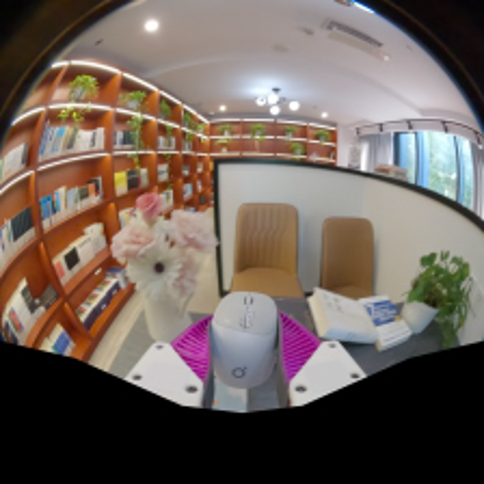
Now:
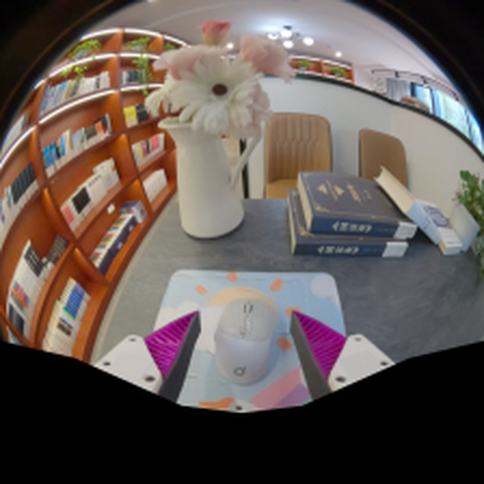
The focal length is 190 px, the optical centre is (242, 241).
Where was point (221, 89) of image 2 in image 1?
[160, 267]
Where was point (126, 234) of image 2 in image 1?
[109, 297]
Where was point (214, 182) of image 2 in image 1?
[168, 313]
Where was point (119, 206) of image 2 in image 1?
[105, 269]
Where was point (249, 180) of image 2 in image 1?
[223, 263]
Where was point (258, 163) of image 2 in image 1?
[231, 248]
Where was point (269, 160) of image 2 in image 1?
[238, 250]
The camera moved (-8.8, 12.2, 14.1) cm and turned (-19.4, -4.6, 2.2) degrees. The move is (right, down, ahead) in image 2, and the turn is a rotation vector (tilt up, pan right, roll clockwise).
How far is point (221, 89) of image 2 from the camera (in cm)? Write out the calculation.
In image 1: (160, 267)
Lens distortion: too large to triangulate
Depth ≈ 16.7 cm
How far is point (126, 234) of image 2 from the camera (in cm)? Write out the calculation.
In image 1: (109, 297)
Lens distortion: too large to triangulate
Depth ≈ 140.5 cm
